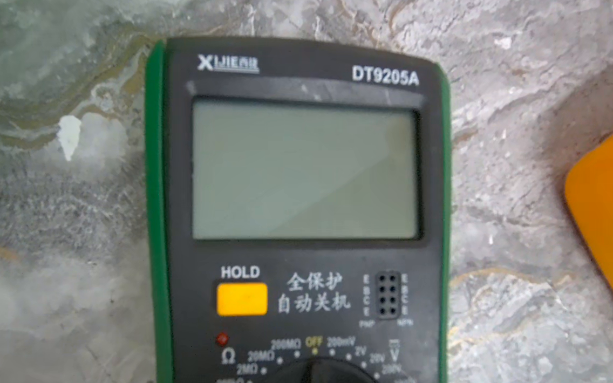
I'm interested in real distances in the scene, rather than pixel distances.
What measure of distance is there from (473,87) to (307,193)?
8.7 cm

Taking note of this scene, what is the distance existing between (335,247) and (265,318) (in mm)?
23

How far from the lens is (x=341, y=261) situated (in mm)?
89

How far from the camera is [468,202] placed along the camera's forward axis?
0.134m

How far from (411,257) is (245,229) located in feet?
0.142

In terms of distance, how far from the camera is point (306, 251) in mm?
88

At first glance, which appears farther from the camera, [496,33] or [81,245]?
[496,33]

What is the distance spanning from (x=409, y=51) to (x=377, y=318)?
93 millimetres

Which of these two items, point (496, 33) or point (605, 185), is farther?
point (496, 33)

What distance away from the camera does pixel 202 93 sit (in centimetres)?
8.9

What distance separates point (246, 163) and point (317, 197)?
19 millimetres

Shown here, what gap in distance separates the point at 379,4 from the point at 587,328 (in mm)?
137

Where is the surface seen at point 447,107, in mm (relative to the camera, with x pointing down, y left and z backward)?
(-21, -39, -107)

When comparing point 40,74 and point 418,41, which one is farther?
point 418,41

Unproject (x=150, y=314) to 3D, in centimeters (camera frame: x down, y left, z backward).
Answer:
(3.5, 4.8, -10.6)

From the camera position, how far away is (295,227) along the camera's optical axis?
0.293 ft

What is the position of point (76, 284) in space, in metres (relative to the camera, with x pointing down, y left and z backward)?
(0.026, 0.069, -0.103)

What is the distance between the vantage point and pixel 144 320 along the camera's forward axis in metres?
0.105

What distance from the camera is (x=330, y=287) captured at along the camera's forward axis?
87 millimetres

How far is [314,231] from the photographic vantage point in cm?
9.0

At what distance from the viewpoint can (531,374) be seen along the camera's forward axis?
5.09 inches
